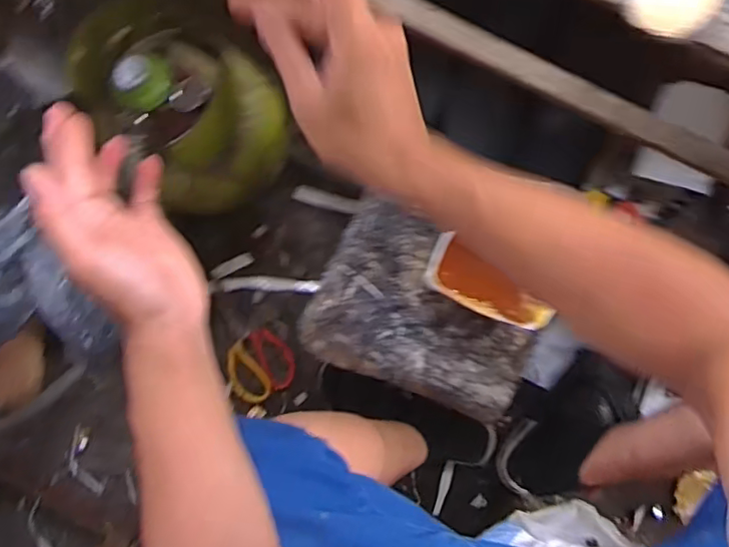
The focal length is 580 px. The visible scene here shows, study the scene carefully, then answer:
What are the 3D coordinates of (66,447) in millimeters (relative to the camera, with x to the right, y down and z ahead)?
(-480, 280, 942)

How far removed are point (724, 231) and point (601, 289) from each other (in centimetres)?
55.5

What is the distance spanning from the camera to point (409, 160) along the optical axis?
34.1 cm

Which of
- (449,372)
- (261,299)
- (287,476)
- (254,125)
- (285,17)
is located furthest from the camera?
(261,299)

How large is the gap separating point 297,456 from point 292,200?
1.773ft

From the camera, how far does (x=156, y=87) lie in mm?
646

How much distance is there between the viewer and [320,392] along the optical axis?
926 mm

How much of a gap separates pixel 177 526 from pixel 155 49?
53.3cm

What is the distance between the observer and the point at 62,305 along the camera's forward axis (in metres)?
0.81

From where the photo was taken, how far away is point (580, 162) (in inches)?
31.85

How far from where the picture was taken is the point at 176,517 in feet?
1.23

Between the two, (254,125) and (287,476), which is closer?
(287,476)

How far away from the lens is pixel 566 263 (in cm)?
34.7

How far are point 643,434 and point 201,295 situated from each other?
22.91 inches

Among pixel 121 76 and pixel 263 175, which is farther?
pixel 263 175

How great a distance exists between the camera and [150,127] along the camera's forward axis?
0.67 m

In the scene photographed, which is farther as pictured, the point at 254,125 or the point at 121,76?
the point at 254,125

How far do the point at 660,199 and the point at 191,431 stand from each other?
0.76m

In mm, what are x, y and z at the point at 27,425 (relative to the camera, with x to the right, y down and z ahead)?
(-505, 227, 876)

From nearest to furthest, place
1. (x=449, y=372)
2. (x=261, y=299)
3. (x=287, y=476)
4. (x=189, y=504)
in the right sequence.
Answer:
(x=189, y=504) → (x=287, y=476) → (x=449, y=372) → (x=261, y=299)

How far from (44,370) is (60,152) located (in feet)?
2.19

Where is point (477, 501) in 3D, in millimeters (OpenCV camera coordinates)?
(176, 356, 913)

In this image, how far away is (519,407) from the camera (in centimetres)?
99.4
